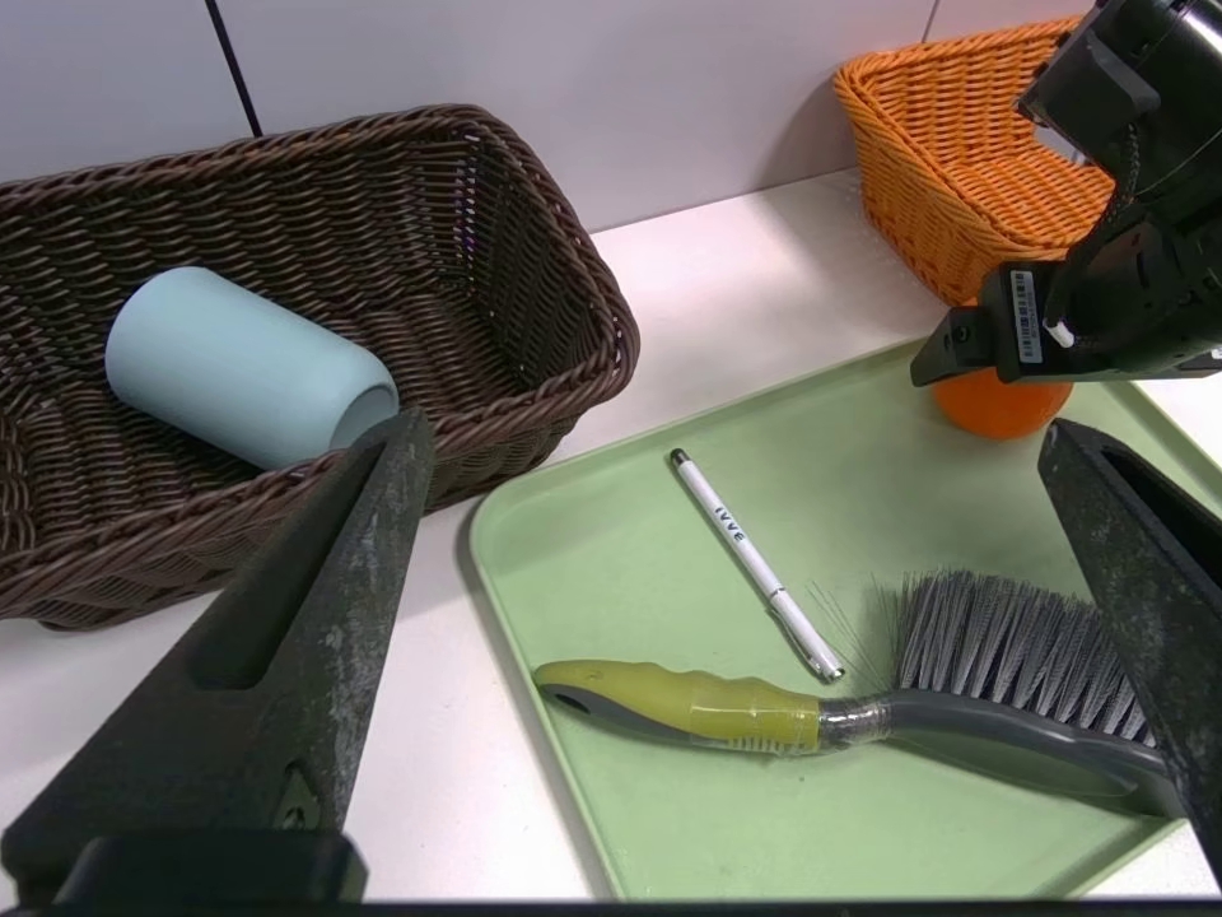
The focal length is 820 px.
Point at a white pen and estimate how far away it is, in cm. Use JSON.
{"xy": [758, 563], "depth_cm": 38.6}
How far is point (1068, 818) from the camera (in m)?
0.34
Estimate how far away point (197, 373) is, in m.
0.34
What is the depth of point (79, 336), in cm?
39.3
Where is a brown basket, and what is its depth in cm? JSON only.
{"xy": [518, 254], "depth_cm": 40.8}
